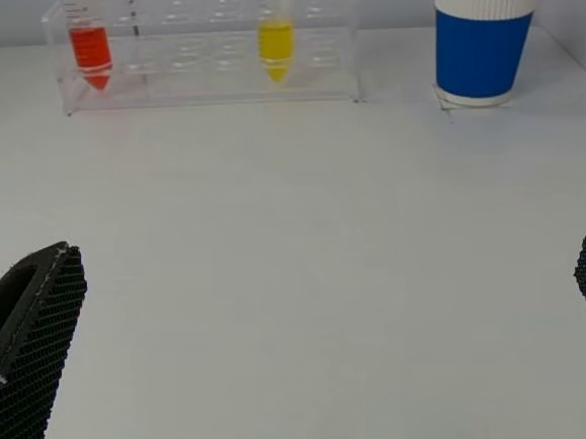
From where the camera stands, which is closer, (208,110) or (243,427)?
(243,427)

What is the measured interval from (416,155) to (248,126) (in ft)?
0.421

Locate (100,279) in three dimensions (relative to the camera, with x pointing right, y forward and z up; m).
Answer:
(-0.104, 0.352, -0.033)

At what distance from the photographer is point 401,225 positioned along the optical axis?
0.386 metres

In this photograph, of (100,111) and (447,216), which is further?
(100,111)

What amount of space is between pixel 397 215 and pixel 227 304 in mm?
123

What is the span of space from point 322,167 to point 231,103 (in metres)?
0.128

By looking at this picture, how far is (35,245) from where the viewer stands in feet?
1.246

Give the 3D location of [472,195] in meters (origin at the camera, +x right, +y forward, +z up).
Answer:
(0.110, 0.411, 0.014)

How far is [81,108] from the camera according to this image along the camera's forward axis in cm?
54.1

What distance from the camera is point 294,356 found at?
298 millimetres

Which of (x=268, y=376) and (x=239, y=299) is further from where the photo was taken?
(x=239, y=299)

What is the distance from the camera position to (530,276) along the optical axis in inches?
13.47

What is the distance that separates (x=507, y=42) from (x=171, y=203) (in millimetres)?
265

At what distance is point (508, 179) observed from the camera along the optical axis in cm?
42.6

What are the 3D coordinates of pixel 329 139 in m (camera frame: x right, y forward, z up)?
(0.026, 0.481, 0.057)

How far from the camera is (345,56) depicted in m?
0.592

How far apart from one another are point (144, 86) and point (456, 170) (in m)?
0.274

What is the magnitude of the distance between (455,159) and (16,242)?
0.284 metres

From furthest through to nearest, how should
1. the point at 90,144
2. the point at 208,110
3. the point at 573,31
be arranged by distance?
the point at 573,31, the point at 208,110, the point at 90,144

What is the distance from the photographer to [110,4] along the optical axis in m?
0.660

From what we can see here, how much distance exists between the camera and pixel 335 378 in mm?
286

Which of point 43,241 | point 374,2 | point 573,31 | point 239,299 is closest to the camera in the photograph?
point 239,299
